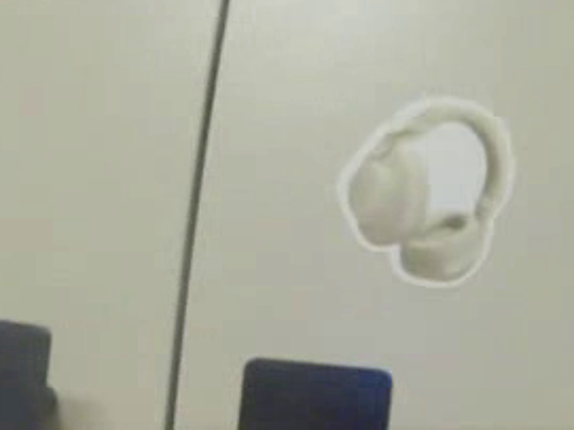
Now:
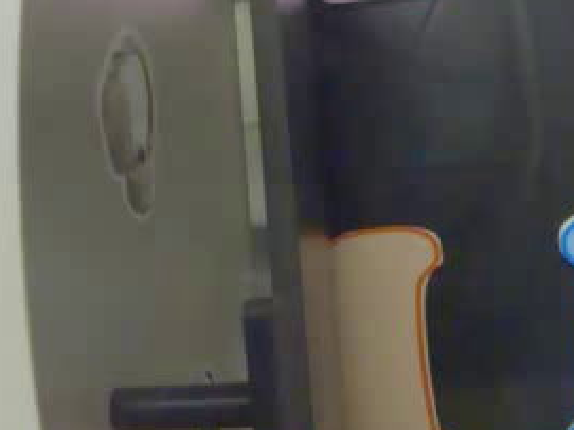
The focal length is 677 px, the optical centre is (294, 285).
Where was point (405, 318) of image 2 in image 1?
hidden
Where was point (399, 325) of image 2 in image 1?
hidden
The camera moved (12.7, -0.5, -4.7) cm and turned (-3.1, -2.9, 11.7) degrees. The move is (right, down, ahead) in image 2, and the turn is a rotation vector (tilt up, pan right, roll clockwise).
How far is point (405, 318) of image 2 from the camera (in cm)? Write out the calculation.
Same point in image 1: hidden, so can't triangulate
Depth by eye ≈ 62.0 cm
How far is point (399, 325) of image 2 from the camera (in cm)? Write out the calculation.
Same point in image 1: hidden, so can't triangulate
Depth by eye ≈ 62.1 cm
